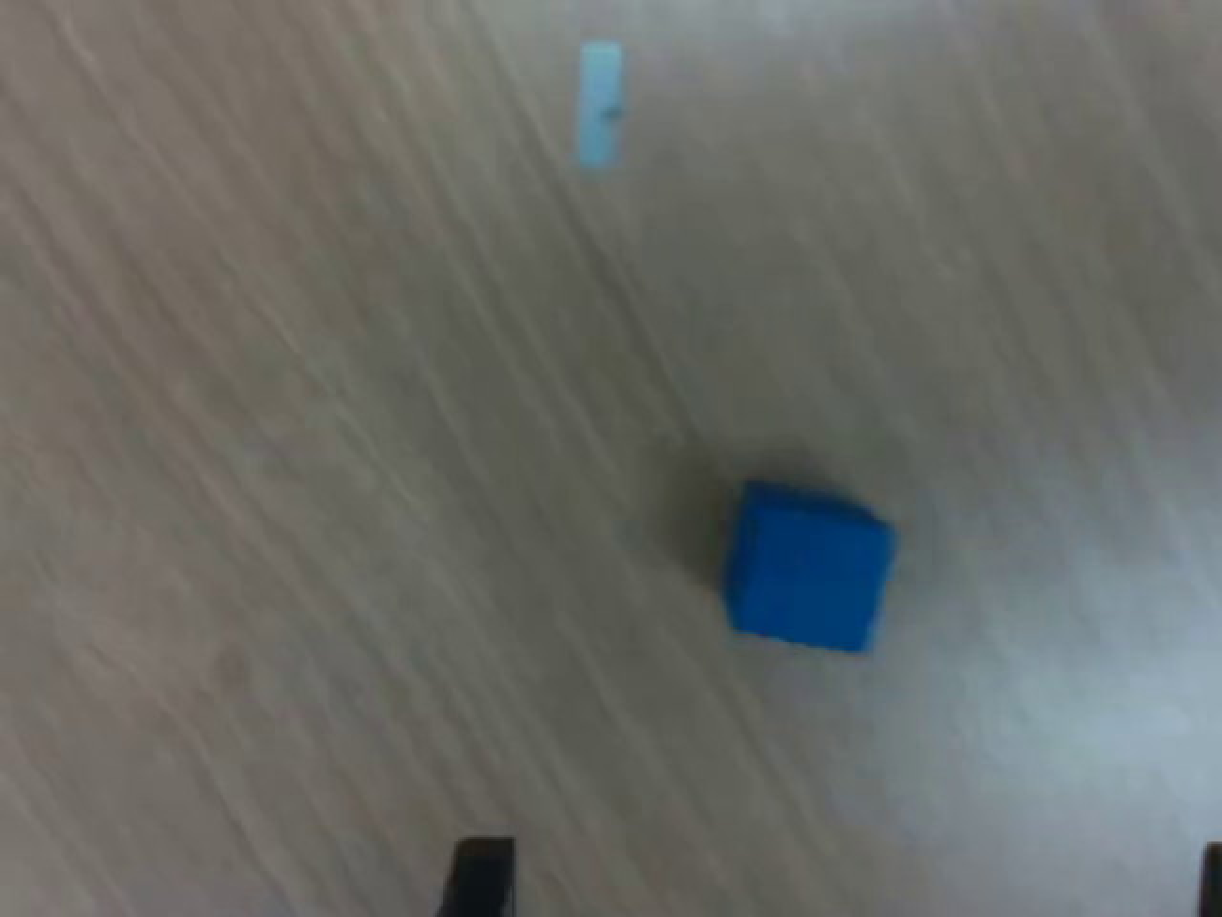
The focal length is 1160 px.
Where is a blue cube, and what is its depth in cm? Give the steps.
Pixel: (812, 554)
Edges: (732, 551), (883, 585)
Size in pixels = √((883 − 732)² + (585 − 551)²) = 155 px
Actual size ≈ 3.0 cm
Distance from the camera = focal length × actual size ÷ size in pixels = 1160 × 3.0 ÷ 155 = 22.5 cm
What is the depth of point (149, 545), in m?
0.24
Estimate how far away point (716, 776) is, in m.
0.25
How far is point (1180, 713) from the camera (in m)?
0.25
